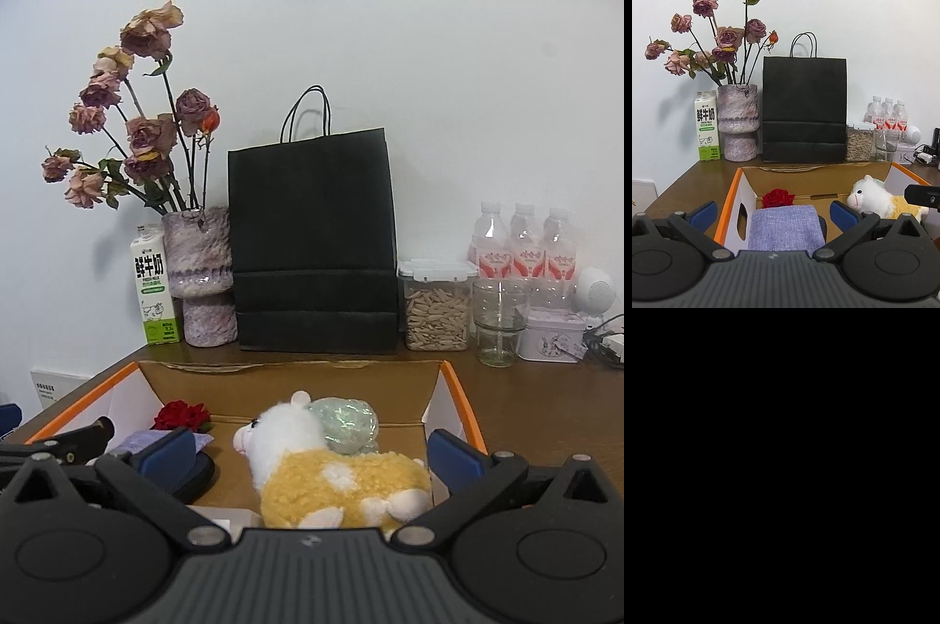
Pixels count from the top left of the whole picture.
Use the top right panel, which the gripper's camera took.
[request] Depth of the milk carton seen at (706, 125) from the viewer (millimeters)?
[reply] About 530 millimeters from the camera.
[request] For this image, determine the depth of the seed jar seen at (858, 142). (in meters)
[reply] Close to 0.545 meters.
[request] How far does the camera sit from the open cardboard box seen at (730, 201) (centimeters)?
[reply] Its depth is about 20.6 centimeters.
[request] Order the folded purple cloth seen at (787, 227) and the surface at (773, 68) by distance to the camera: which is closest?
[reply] The folded purple cloth seen at (787, 227) is nearer the lens.
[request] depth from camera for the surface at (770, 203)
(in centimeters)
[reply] 28.8 centimeters from the camera.
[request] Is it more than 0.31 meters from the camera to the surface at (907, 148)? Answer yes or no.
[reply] Yes.
